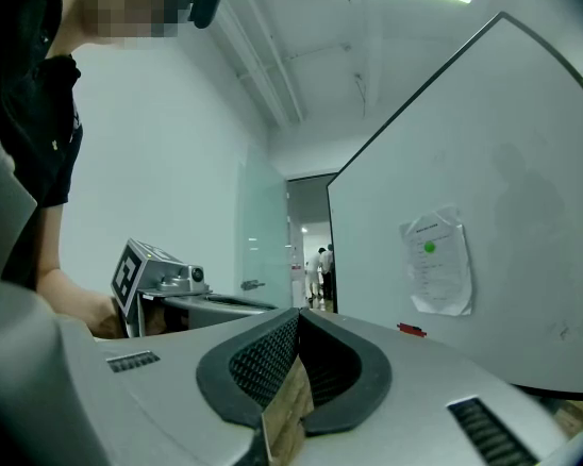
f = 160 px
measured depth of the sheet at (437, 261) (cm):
34.5
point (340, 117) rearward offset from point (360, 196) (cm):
141.8
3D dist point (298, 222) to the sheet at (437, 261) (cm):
218.1
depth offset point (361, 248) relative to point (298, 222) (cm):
-179.1
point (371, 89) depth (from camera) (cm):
162.4
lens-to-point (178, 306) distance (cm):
11.0
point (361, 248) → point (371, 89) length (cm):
242.0
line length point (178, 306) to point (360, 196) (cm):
75.8
